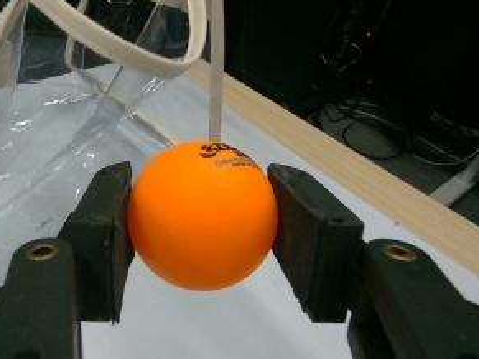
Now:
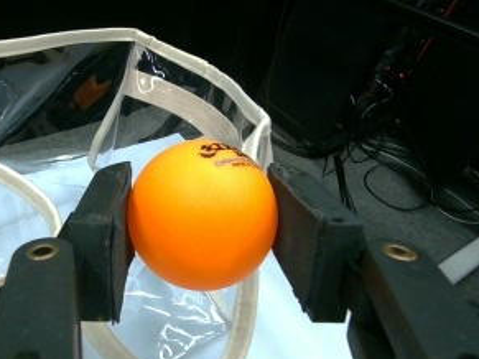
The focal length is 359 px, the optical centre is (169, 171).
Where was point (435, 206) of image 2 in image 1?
[411, 154]
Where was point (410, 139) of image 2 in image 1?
[383, 94]
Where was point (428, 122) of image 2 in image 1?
[397, 75]
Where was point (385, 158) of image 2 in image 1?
[361, 116]
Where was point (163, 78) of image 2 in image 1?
out of view
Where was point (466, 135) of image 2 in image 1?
[432, 79]
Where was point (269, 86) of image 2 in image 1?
[242, 54]
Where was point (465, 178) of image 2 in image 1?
[437, 127]
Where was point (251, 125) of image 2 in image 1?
out of view
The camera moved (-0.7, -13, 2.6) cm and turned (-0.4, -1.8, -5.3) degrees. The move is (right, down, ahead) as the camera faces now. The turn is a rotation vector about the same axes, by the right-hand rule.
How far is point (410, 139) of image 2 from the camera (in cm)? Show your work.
Same point in image 1: (383, 94)
Lens distortion: small
Corrected for the turn = (383, 94) rotated by (0.4, 1.8, 5.3) degrees = (405, 111)
Shift in y = 111 - 139 = -28 px
Pixels from centre = 111 - 171 = -60 px
Depth = (focal length * move down - pixels from centre * move ahead) / shift = (359 * (-13) - (-60) * 2.6) / (-28) = (-4667 - (-156)) / (-28) = -4511 / (-28) = 161.1 cm
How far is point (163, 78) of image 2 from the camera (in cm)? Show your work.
Same point in image 1: out of view, so can't triangulate
Depth by eye: about 32.6 cm
